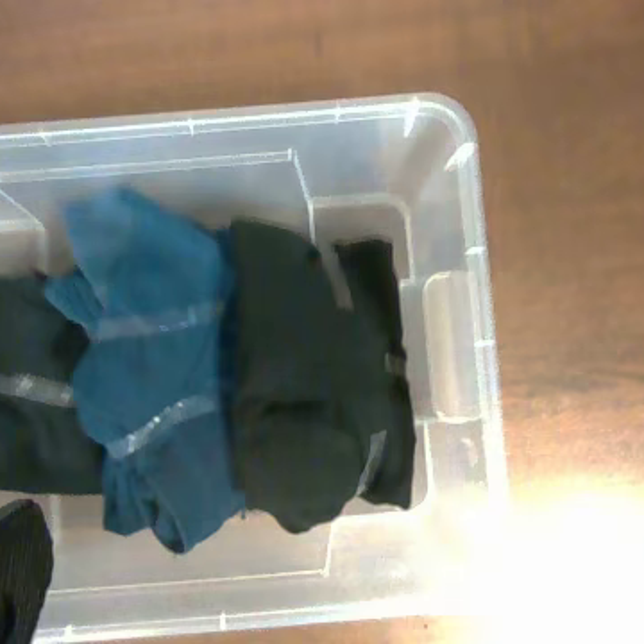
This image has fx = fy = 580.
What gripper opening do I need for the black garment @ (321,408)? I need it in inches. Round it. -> 4
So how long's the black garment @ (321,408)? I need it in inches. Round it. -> 6
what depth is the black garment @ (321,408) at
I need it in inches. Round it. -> 14
